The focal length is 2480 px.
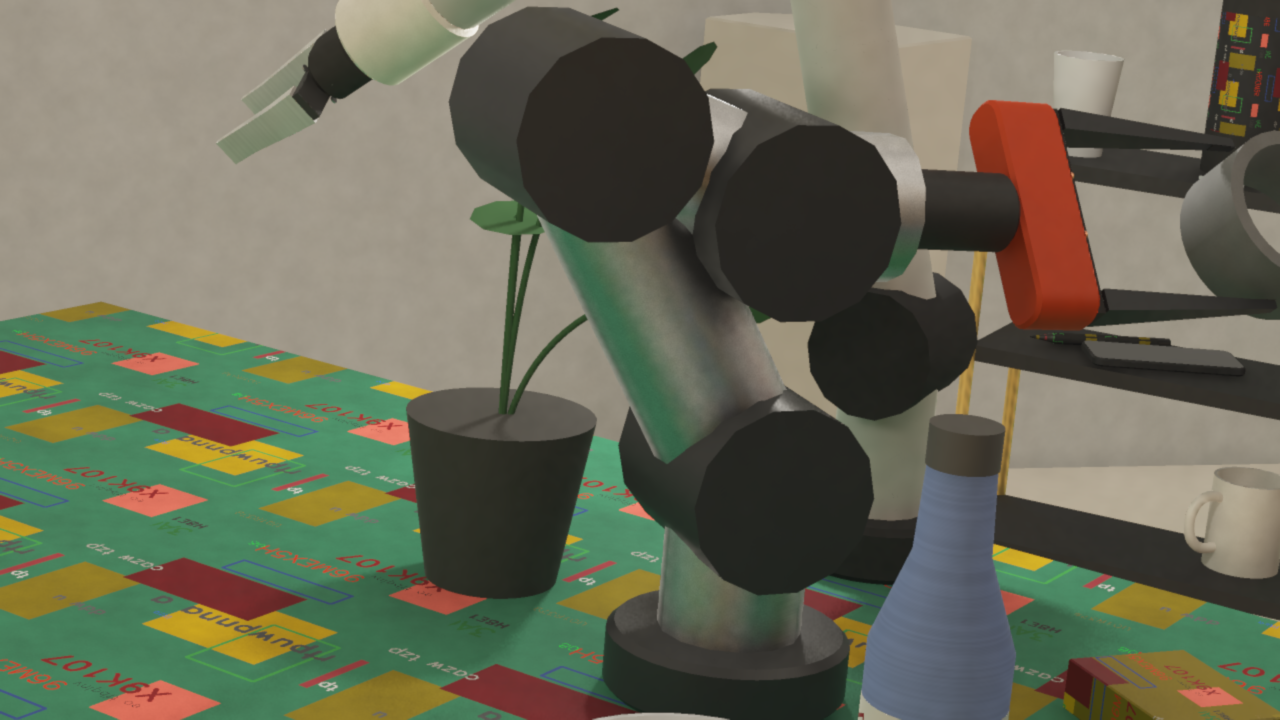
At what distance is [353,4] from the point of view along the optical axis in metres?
1.594

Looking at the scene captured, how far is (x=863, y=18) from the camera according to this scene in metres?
1.445

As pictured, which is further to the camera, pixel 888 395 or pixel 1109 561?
pixel 1109 561

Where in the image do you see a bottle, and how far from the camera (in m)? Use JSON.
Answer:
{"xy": [946, 592], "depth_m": 0.975}

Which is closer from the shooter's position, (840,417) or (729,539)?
(729,539)

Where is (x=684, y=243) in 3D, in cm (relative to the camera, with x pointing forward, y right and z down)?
(119.2, 2.1, -5.6)

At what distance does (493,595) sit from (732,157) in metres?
0.354

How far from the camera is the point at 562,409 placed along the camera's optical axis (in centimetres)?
144.0

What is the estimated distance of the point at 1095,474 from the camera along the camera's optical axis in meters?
4.725

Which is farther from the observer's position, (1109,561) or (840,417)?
(1109,561)

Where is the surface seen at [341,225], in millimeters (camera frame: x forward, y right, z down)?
(4193, -504, -227)

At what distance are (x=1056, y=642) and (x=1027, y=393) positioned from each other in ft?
10.859

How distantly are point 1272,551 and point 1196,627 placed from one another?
0.939 m

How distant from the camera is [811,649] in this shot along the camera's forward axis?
1274 mm

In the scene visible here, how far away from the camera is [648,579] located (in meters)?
1.463

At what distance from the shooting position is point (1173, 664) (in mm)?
1315

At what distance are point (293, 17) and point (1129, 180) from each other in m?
2.103

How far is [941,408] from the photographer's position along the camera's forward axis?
4.638m
